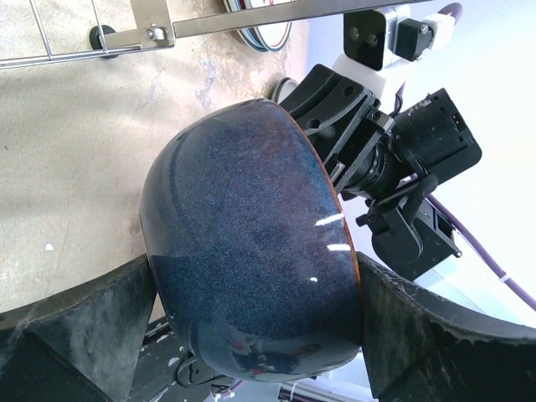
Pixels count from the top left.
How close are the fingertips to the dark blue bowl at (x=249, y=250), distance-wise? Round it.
4cm
